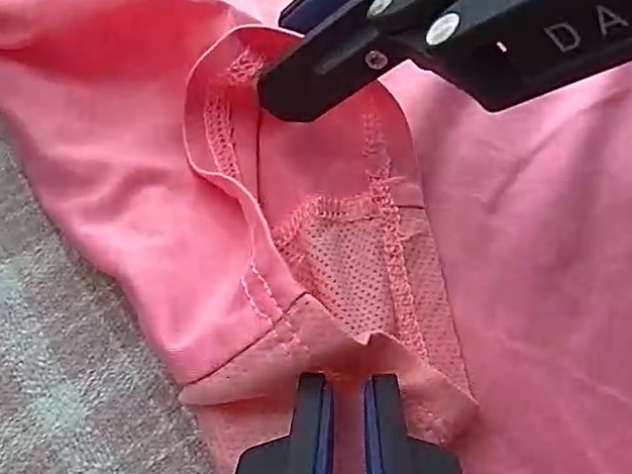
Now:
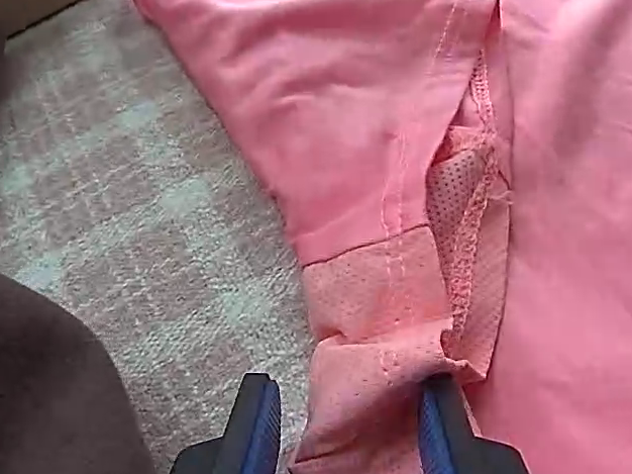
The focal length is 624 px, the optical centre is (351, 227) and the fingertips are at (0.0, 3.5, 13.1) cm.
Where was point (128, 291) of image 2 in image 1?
out of view
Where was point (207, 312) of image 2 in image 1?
[23, 419]
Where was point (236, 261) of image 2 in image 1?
[49, 362]
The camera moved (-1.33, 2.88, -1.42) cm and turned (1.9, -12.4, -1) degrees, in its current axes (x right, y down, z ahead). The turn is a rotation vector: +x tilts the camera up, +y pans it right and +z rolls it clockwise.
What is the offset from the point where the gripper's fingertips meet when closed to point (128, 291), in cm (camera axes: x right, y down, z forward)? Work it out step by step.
Match in image 1: out of view, so can't triangulate
Depth ≈ 17.5 cm
Right of the camera ≈ -6.6 cm
Down from the camera ≈ 1.9 cm
From the fingertips = (right, down, depth) - fingertips = (-6.6, 1.9, 17.5) - (0.0, 3.5, 13.1) = (-6.6, -1.6, 4.4) cm
Between the fingers? no
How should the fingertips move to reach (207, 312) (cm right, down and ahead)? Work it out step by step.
Match in image 1: (23, 419)
Lens distortion: too large to triangulate
Depth ≈ 17.1 cm
Right of the camera = (x - centre x) · depth / focal length = (207 - 351) · 17.1 / 624 = -3.9 cm
Down from the camera = (y - centre y) · depth / focal length = (312 - 227) · 17.1 / 624 = 2.3 cm
From the fingertips = (right, down, depth) - fingertips = (-3.9, 2.3, 17.1) - (0.0, 3.5, 13.1) = (-3.9, -1.2, 4.0) cm
Between the fingers? no
